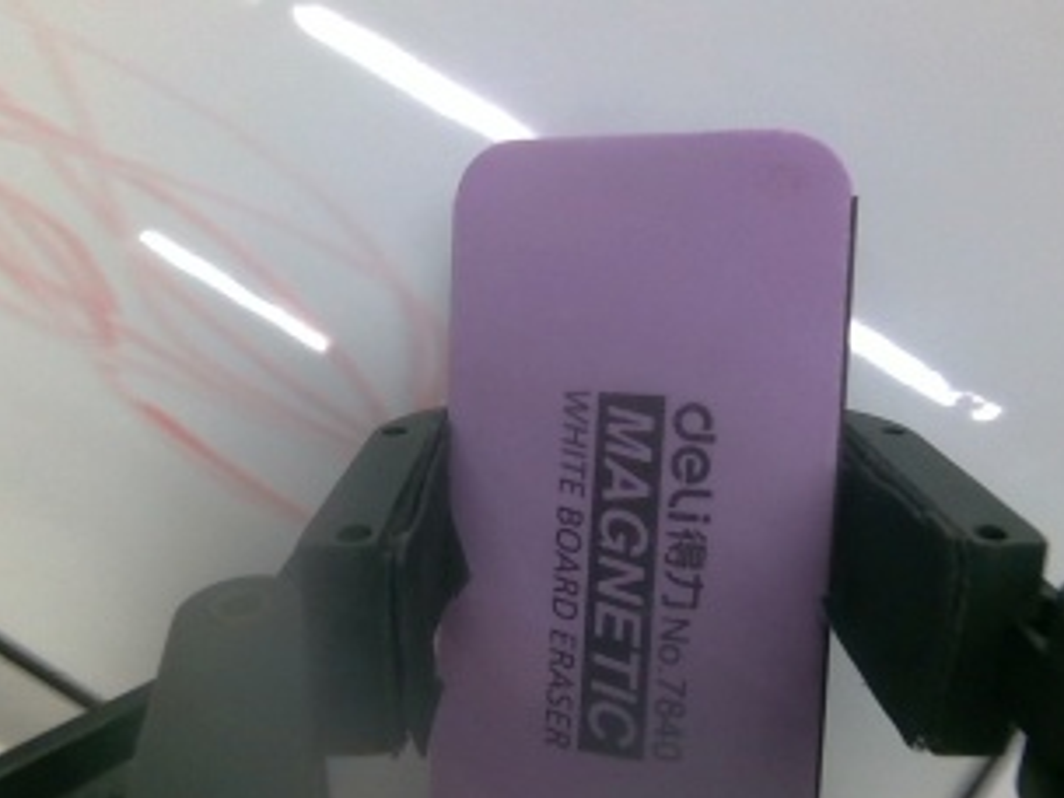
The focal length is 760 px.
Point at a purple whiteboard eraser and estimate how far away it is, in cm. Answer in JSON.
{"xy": [645, 365], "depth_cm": 8.3}
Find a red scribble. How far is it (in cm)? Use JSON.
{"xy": [33, 246], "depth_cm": 12.5}
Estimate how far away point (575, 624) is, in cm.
8.6
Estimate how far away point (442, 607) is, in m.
0.086
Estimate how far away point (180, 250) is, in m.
0.125
